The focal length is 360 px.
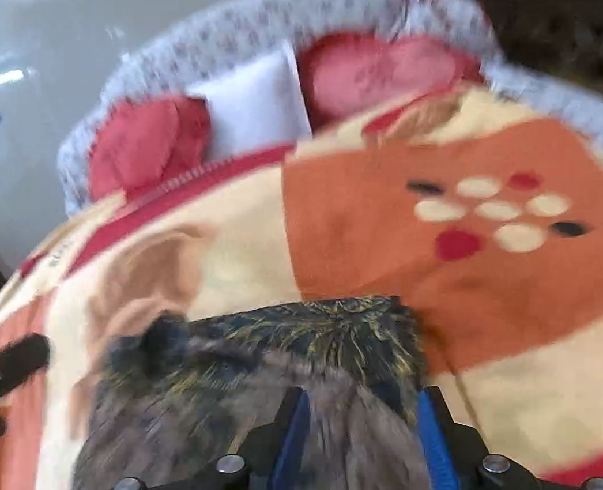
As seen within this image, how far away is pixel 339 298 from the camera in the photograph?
0.222 metres

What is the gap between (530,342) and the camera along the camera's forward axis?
7.08 inches

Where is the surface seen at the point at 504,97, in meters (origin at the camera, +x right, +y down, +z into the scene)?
(0.249, -0.205, 0.380)

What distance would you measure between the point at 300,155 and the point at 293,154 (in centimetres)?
1.4

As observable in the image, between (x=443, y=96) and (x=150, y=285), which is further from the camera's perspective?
(x=443, y=96)

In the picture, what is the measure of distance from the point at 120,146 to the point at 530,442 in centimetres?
90.1

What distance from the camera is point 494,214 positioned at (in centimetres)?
24.5

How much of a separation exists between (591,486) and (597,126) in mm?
629

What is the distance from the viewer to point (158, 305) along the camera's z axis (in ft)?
0.863

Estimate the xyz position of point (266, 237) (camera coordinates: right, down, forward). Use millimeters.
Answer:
(-28, -6, 281)

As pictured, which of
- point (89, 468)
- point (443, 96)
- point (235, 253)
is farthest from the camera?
point (443, 96)

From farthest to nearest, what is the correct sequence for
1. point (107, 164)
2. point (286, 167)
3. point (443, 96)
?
1. point (107, 164)
2. point (443, 96)
3. point (286, 167)

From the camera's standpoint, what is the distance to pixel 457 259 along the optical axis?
0.217 metres

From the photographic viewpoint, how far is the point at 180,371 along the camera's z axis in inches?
8.25

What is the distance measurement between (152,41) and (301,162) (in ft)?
3.109

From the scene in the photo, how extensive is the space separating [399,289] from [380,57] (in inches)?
27.89

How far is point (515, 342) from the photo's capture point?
0.184 m

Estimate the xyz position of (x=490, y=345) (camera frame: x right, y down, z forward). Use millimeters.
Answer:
(115, 59, 189)

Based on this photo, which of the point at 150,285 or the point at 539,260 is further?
the point at 150,285

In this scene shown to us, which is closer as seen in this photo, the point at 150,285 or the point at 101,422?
the point at 101,422

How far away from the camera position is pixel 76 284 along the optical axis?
1.131 feet

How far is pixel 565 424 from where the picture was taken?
13.7 centimetres

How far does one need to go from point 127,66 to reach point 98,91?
23.4 cm
